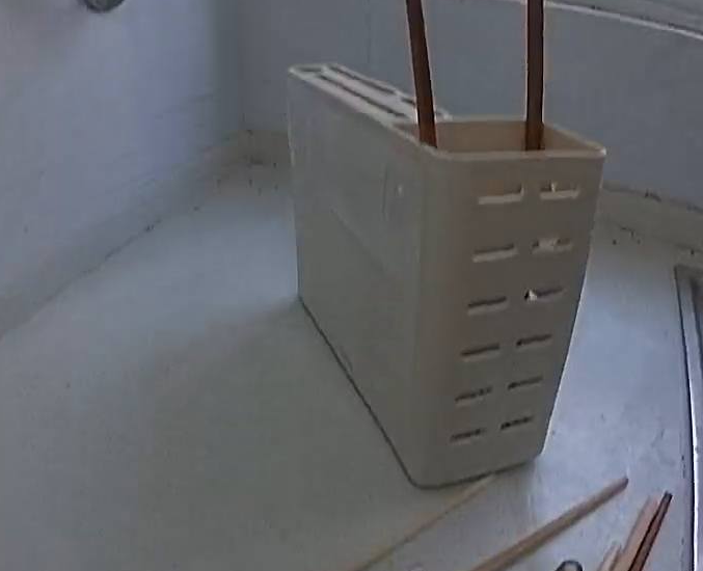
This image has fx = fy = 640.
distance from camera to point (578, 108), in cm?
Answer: 59.8cm
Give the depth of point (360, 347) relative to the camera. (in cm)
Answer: 34.6cm
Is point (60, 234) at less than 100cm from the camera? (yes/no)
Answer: yes
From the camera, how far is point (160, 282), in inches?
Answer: 19.2in
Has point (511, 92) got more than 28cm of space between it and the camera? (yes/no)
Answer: yes
